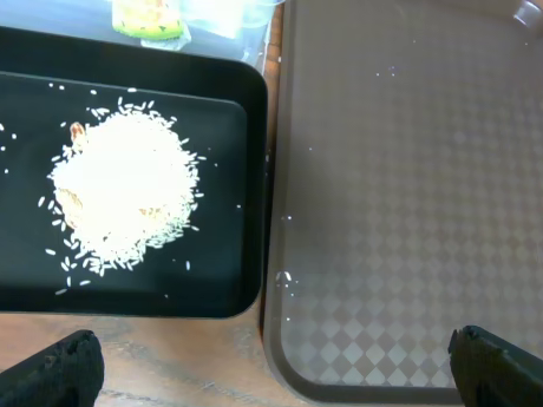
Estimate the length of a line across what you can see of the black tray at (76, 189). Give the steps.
True span ≈ 18.8 cm
Opposite edges: (73, 312), (81, 41)
Span in the image = sqrt((81 - 73)^2 + (312 - 41)^2) = 271 px
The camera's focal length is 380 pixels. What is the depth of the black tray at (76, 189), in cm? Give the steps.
Distance = focal length * true span / span in the image = 380 * 18.8 / 271 = 26.4 cm
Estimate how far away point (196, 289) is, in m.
0.272
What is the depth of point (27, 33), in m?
0.258
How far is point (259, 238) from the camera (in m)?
0.268
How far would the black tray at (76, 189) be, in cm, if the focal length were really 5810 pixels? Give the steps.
Distance = focal length * true span / span in the image = 5810 * 18.8 / 271 = 403.1 cm
